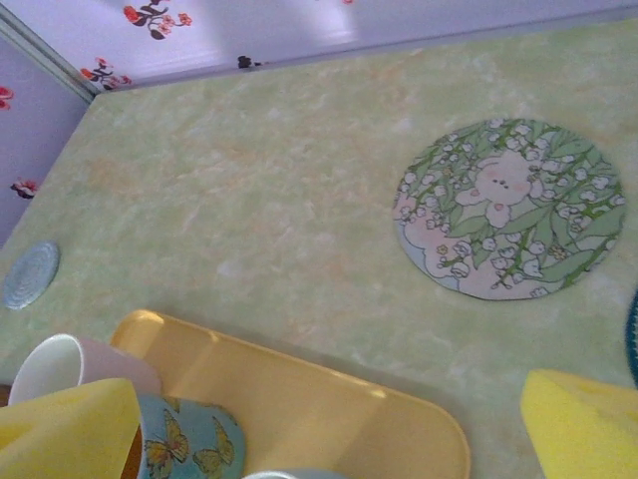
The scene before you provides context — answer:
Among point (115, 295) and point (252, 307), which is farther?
point (115, 295)

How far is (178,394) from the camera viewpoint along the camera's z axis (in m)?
0.377

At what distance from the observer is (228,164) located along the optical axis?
0.504 m

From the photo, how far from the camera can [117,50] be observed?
0.669 meters

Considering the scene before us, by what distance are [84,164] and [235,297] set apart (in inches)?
17.58

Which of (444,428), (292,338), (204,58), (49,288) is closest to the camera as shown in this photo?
(444,428)

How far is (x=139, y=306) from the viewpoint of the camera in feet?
1.494

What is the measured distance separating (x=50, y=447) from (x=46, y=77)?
2.943 ft

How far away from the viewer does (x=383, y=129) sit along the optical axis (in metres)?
0.425

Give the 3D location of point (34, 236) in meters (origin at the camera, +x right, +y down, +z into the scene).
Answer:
(-0.463, -0.007, 0.619)

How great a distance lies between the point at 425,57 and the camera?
449mm

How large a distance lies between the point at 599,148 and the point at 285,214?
297mm

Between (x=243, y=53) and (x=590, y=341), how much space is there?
0.575 m

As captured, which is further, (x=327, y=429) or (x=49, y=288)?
(x=49, y=288)

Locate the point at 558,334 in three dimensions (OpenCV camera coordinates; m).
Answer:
(0.170, 0.068, 0.276)

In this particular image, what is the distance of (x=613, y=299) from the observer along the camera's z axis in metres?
0.272

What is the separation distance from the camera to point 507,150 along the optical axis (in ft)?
1.161

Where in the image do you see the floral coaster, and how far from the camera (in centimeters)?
(507, 208), 33.0 centimeters
